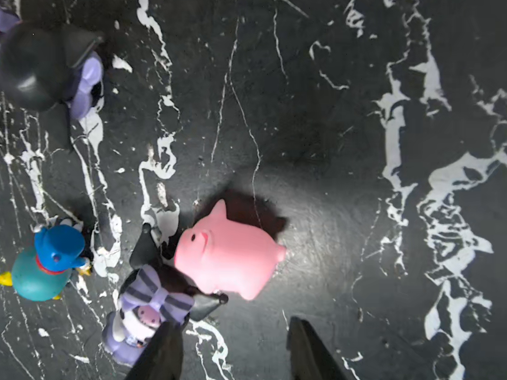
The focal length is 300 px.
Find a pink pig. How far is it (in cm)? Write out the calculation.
Pixel: (229, 255)
Endpoints: (190, 228), (264, 284)
Span in the image = √((264 - 190)² + (284 - 228)²) = 93 px
Real span ≈ 3.9 cm
Depth = focal length · real span / span in the image = 300 · 3.9 / 93 = 12.6 cm
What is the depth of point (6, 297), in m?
0.20
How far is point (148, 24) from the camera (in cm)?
14.2
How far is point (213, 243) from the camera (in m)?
0.13
